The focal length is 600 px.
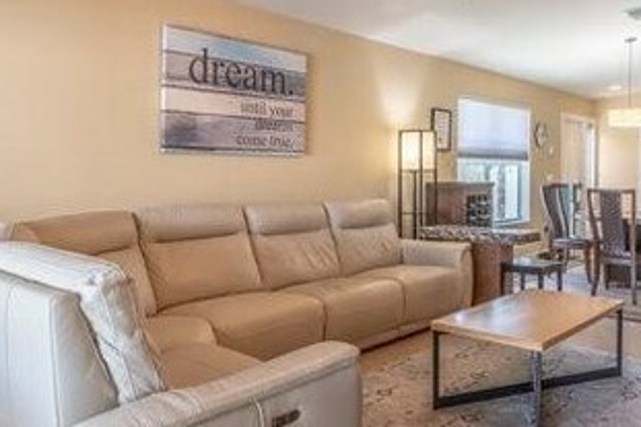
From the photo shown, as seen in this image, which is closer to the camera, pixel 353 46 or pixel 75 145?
pixel 75 145

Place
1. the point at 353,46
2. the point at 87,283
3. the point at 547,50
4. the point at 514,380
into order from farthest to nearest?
the point at 547,50 → the point at 353,46 → the point at 514,380 → the point at 87,283

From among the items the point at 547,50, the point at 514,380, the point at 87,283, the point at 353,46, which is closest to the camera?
the point at 87,283

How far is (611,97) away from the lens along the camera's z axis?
9065mm

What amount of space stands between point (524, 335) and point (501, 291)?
6.80 ft

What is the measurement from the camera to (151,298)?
333 cm

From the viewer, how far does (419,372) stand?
3.50 metres

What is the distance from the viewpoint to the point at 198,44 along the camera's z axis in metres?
3.97

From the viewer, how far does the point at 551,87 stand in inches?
313

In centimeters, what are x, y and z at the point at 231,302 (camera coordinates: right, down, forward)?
(-45, 47, 341)

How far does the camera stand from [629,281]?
220 inches

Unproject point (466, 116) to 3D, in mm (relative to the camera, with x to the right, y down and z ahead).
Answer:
(1631, -1073, 6448)

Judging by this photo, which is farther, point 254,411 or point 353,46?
point 353,46

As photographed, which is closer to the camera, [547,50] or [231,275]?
[231,275]

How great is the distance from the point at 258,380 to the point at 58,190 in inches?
87.4

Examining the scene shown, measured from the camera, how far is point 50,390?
1.64 metres

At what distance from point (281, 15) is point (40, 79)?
1753mm

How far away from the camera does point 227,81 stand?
4.16 metres

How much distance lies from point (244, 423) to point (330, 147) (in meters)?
3.38

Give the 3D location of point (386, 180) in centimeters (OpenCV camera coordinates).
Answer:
(62, -31, 543)

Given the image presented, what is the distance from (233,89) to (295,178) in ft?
2.79

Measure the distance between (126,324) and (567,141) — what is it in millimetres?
8189

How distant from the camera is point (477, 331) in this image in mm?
2785
